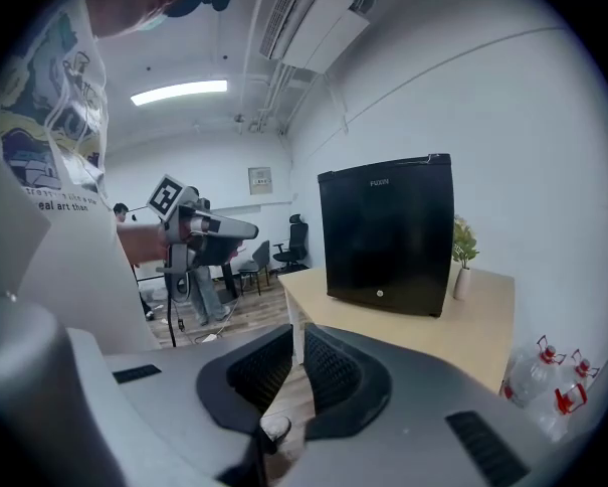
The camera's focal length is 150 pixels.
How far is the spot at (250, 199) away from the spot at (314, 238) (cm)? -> 139.6 centimeters
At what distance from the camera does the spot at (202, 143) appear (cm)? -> 220.2 centimeters
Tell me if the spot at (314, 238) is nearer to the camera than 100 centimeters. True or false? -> false
